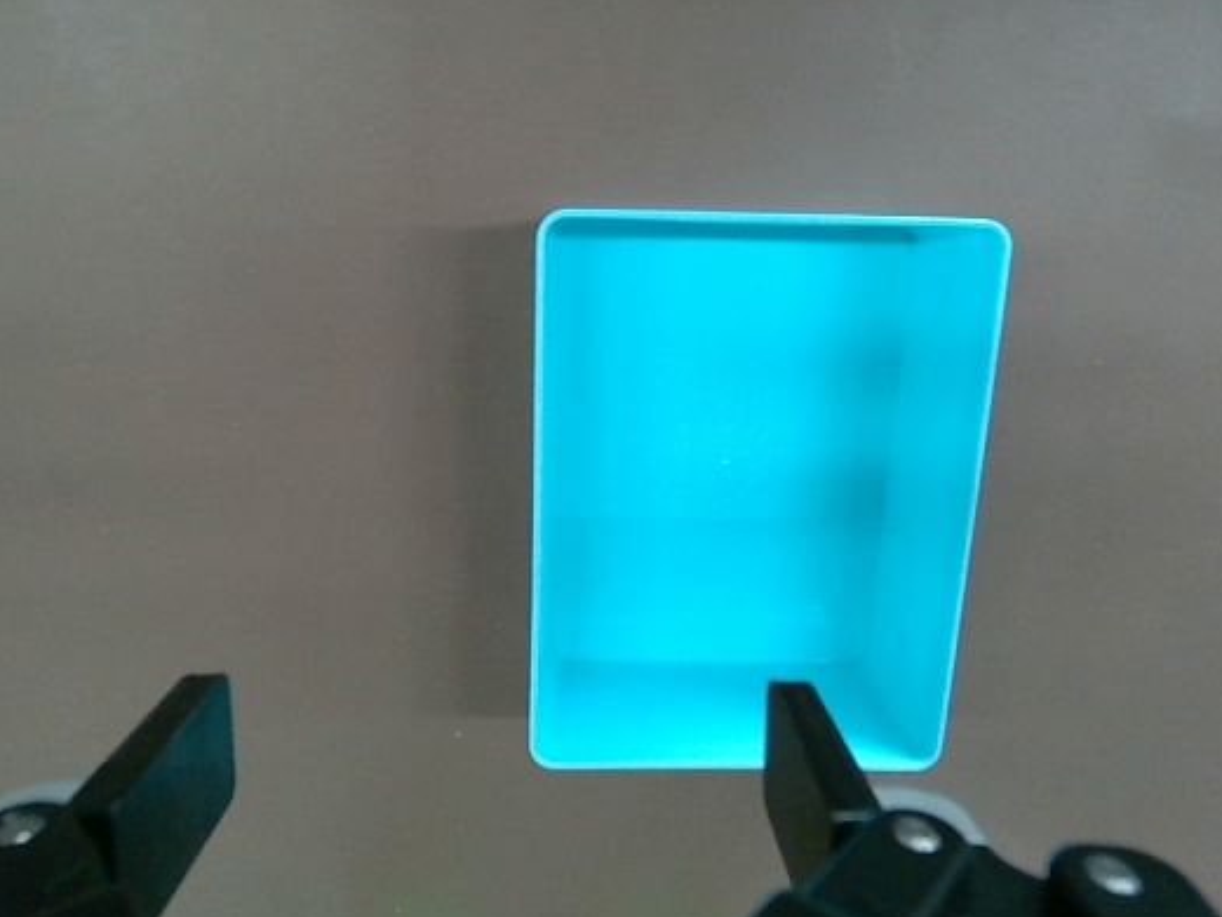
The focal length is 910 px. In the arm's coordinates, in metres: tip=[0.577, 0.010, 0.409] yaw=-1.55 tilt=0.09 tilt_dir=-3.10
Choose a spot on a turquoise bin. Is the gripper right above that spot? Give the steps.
Turquoise bin: pixel (762, 384)
Going straight down, the gripper lands at: (538, 364)
Offset right in the picture ≈ 0.138 m
Offset up in the picture ≈ -0.037 m
Picture right, in the arm's axes = (cos(yaw), sin(yaw)) = (cos(-1.55), sin(-1.55)) = (0.021, -1.000)
Picture up, in the arm's axes = (-sin(yaw), cos(yaw)) = (1.000, 0.021)
Move = offset right × picture right + offset up × picture up = 0.138 × (0.021, -1.000) + (-0.037) × (1.000, 0.021) = (-0.034, -0.139) m
Target = tip + move = (0.577, 0.010) + (-0.034, -0.139) = (0.543, -0.129) m
Distance to move = √((-0.034)² + (-0.139)²) = 0.143 m
Lined up (within 0.02 m)? 0.143 ≥ 0.02, so no
